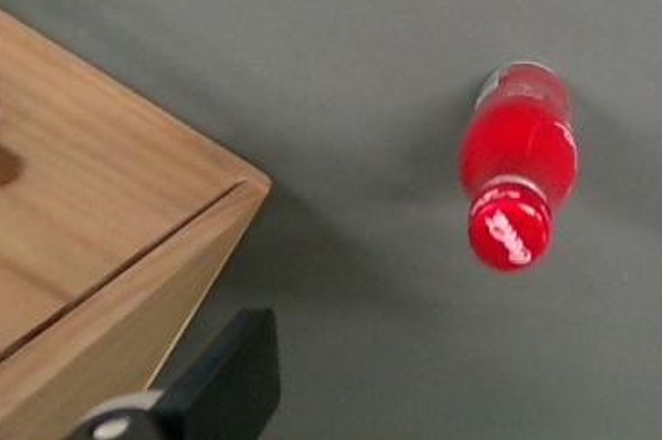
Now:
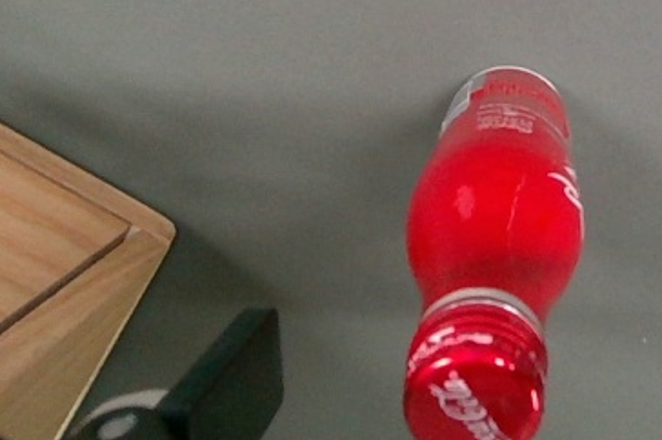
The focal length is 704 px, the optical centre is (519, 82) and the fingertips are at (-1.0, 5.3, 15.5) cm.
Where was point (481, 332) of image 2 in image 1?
[514, 192]
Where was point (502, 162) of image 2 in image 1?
[522, 114]
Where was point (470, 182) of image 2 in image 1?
[503, 125]
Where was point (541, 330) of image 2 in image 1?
[548, 203]
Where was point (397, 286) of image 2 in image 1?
[442, 231]
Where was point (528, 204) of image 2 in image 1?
[539, 137]
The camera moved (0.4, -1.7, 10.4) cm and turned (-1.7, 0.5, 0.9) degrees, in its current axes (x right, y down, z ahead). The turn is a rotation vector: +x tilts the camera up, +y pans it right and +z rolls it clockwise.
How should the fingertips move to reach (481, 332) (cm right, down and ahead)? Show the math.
In image 1: (514, 192)
Lens distortion: small
Corrected for the turn = (514, 192) rotated by (1.7, -0.5, -0.9) degrees = (509, 171)
Shift in y = 171 − 332 = -161 px
Pixels from centre = 171 − 82 = 89 px
Depth = (focal length × move down − pixels from centre × move ahead) / shift = (704 × (-1.7) − 89 × 10.4) / (-161) = (-1196.8 − 925.6) / (-161) = -2122.4 / (-161) = 13.2 cm
Right of the camera = (x − centre x) × depth / focal length = (481 − 519) × 13.2 / 704 = -0.7 cm
Down from the camera = (y − centre y) × depth / focal length = (332 − 82) × 13.2 / 704 = 4.7 cm
Offset = (right, down, depth) − fingertips = (-0.7, 4.7, 13.2) − (-1.0, 5.3, 15.5) = (0.3, -0.6, -2.3) cm
If I closed now, would that point be between the fingertips? yes
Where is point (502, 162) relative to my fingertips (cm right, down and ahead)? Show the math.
In image 1: (522, 114)
Lens distortion: small
Corrected for the turn = (522, 114) rotated by (1.7, -0.5, -0.9) degrees = (516, 93)
Shift in y = 93 − 162 = -69 px
Pixels from centre = 93 − 82 = 11 px
Depth = (focal length × move down − pixels from centre × move ahead) / shift = (704 × (-1.7) − 11 × 10.4) / (-69) = (-1196.8 − 114.4) / (-69) = -1311.2 / (-69) = 19.0 cm
Right of the camera = (x − centre x) × depth / focal length = (502 − 519) × 19.0 / 704 = -0.5 cm
Down from the camera = (y − centre y) × depth / focal length = (162 − 82) × 19.0 / 704 = 2.2 cm
Offset = (right, down, depth) − fingertips = (-0.5, 2.2, 19.0) − (-1.0, 5.3, 15.5) = (0.5, -3.1, 3.5) cm
If I closed now, would that point be between the fingertips? no
